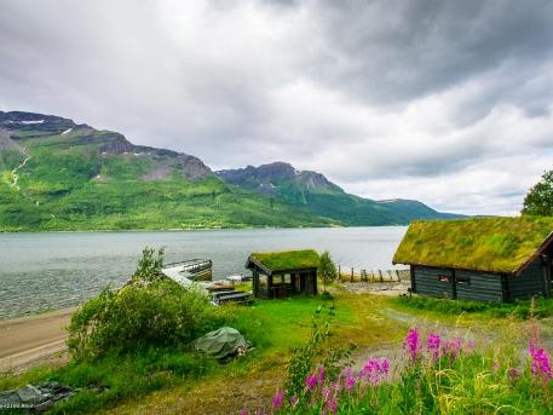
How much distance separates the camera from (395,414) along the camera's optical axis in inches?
231

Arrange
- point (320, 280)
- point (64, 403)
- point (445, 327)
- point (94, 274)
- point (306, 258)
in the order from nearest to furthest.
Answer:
point (64, 403)
point (445, 327)
point (306, 258)
point (320, 280)
point (94, 274)

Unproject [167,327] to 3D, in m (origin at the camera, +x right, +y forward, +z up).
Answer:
(-4.98, 17.22, -5.53)

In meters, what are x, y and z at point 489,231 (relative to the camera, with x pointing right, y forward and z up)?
(16.15, 27.27, -1.85)

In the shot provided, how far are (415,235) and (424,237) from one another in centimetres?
111

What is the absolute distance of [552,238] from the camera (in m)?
24.2

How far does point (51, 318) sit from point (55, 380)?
24.9 metres

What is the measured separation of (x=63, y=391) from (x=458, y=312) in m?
22.3

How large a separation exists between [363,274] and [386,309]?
2401cm

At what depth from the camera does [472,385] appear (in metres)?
6.07

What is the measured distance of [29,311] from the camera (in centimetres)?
4046

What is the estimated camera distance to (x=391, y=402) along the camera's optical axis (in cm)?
637

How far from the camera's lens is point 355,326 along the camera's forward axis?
2209 cm

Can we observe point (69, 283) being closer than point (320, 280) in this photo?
No

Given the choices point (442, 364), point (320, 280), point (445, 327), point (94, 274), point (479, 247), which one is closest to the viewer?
point (442, 364)

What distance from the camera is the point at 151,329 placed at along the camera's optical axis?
56.0 feet

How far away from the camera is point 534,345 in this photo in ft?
19.0

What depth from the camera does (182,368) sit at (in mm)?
15117

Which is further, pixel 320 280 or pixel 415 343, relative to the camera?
pixel 320 280

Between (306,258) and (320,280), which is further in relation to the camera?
(320,280)

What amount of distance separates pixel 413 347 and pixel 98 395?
1159cm

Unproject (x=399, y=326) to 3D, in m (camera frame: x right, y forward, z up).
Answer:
(7.52, 22.10, -7.21)

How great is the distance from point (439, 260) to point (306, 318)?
38.3 ft
